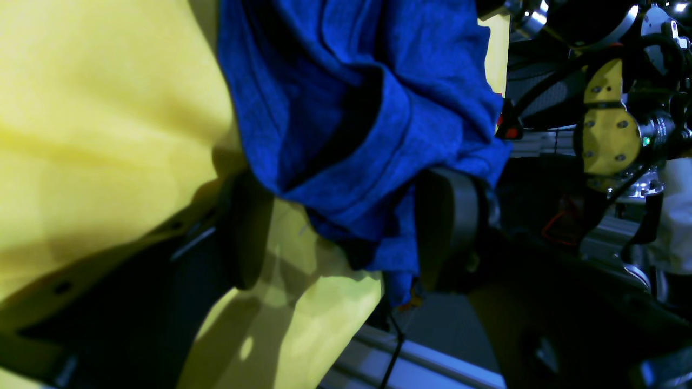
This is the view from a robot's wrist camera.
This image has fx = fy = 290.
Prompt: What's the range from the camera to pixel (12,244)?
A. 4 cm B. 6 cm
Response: B.

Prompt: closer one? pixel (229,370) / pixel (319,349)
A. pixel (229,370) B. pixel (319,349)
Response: A.

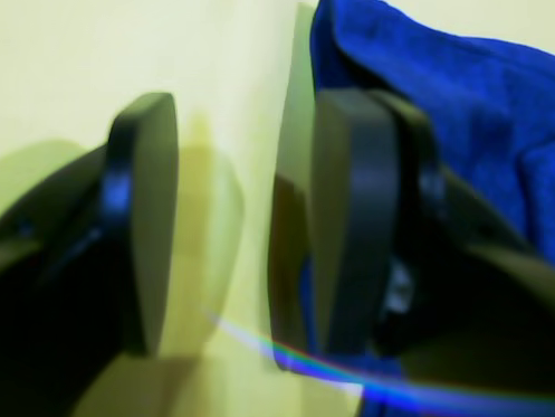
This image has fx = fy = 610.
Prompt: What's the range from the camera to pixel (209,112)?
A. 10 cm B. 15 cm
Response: B.

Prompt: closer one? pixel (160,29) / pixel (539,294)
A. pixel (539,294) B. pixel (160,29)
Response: A.

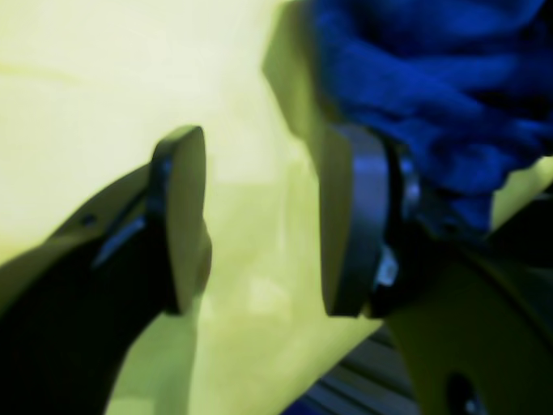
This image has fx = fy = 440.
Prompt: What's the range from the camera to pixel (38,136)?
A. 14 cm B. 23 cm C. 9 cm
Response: A.

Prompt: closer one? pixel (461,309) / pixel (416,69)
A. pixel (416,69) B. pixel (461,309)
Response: B.

